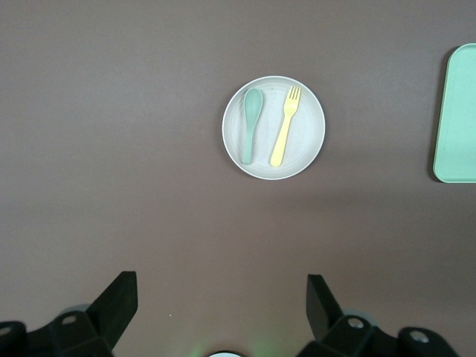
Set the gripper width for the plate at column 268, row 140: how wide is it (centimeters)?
Roughly 20.3 cm.
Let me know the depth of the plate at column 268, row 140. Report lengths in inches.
That's 23.0 in.
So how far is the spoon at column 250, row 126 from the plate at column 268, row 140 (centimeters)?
Close to 4.8 cm.
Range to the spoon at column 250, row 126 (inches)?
About 22.5 in.
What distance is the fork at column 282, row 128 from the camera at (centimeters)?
I'd estimate 57.4 cm.
